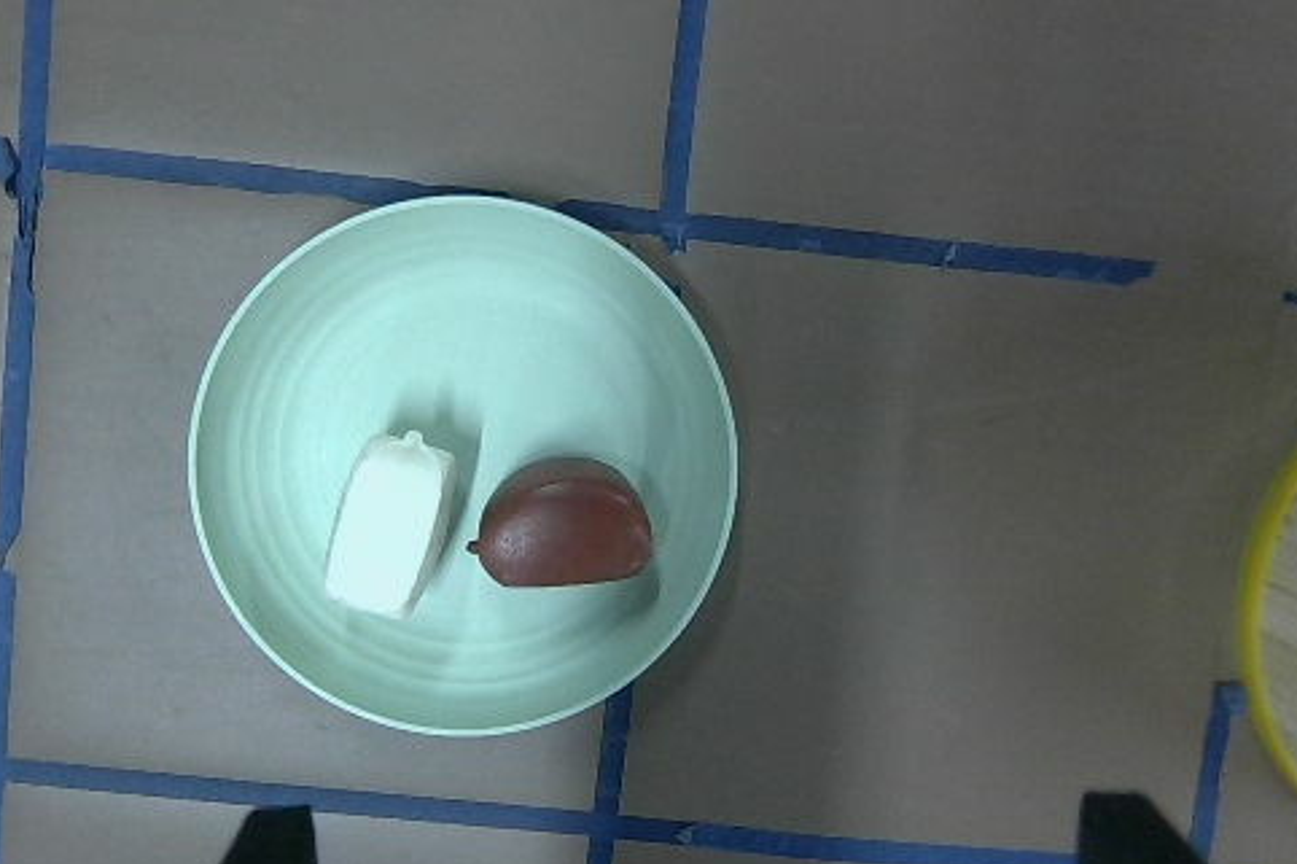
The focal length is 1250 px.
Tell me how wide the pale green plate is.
20.0 cm

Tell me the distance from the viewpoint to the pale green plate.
47.6 cm

